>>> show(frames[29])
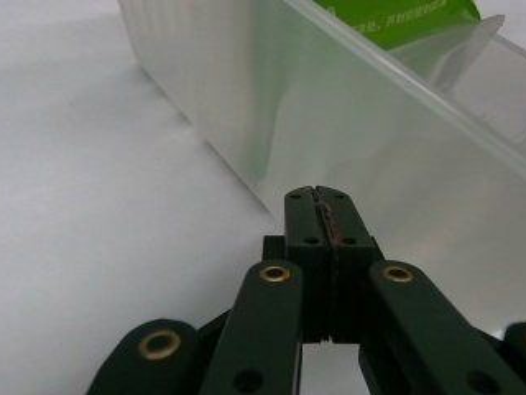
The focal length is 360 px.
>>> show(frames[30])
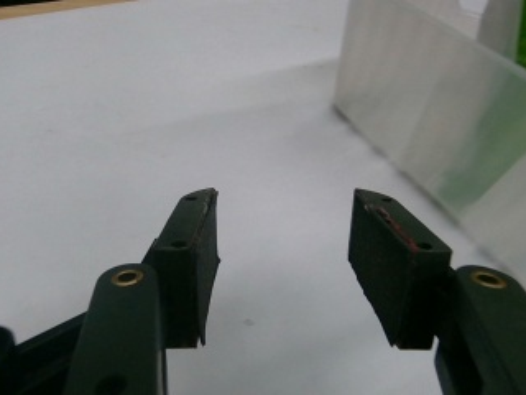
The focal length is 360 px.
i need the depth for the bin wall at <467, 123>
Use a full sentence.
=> The range from the camera to the bin wall at <467, 123> is 174 millimeters.
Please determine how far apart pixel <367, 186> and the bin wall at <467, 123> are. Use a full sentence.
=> The segment joining pixel <367, 186> and the bin wall at <467, 123> has a length of 69 millimeters.
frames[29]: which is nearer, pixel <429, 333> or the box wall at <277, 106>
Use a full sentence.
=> Between pixel <429, 333> and the box wall at <277, 106>, the one that comes first in depth is pixel <429, 333>.
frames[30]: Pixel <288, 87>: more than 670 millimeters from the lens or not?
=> nope
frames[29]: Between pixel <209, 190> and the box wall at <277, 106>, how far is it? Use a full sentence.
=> Taking depth into account, the box wall at <277, 106> and pixel <209, 190> are 58 millimeters apart.
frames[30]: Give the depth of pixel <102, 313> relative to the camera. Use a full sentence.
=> By my estimate, pixel <102, 313> is 59 millimeters from the camera.
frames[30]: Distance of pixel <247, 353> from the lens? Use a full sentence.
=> The camera is separated from pixel <247, 353> by 159 millimeters.
